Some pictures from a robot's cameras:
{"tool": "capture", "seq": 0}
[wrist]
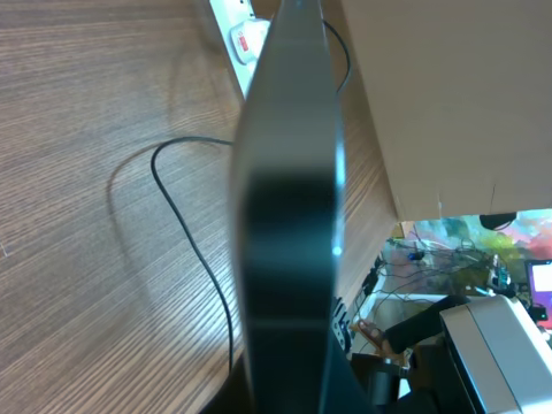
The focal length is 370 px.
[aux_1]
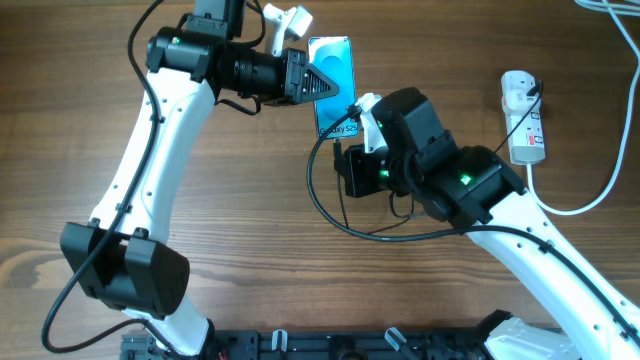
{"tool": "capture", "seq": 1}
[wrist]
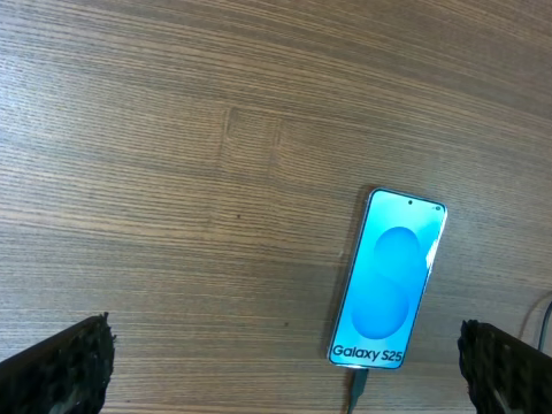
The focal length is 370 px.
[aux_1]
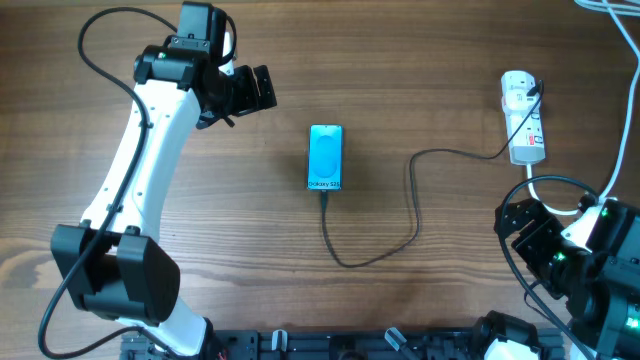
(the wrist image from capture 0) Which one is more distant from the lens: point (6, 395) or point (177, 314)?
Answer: point (177, 314)
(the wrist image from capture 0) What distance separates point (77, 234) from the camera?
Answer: 33.7cm
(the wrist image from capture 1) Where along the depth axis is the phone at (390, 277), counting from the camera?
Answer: 29.5cm
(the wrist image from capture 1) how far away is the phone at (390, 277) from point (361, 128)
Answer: 12.1cm
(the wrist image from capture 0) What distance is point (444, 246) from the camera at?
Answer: 235.6cm
